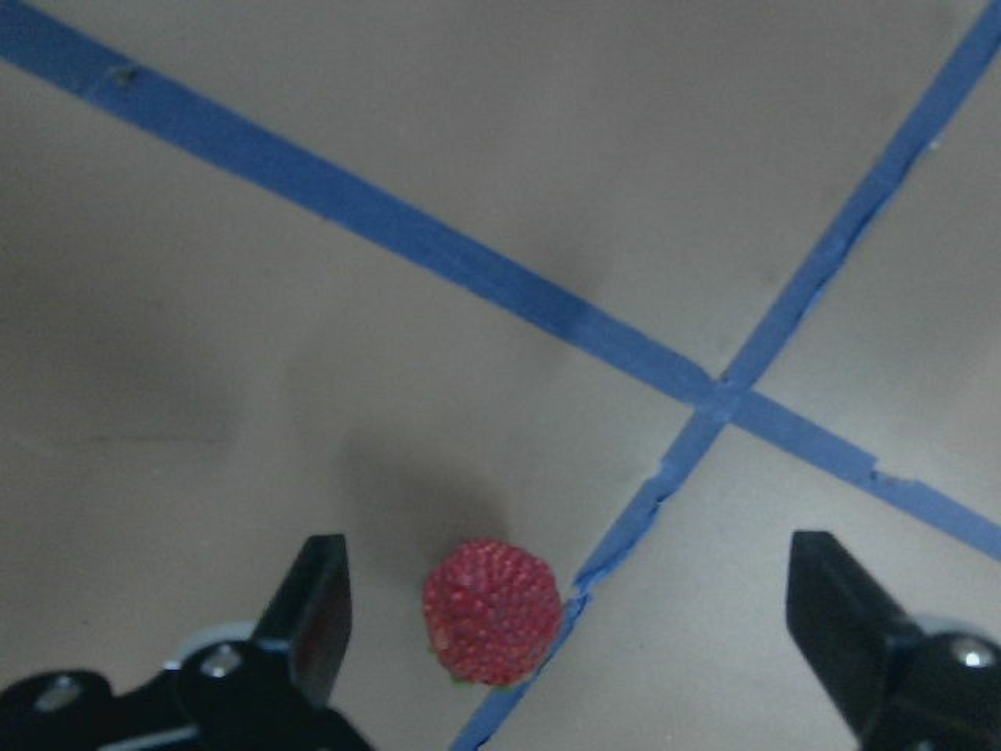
The depth of the strawberry located at column 493, row 612 is 15.1 centimeters.
To fit around the strawberry located at column 493, row 612, the fingers should spread 3.0 centimeters.
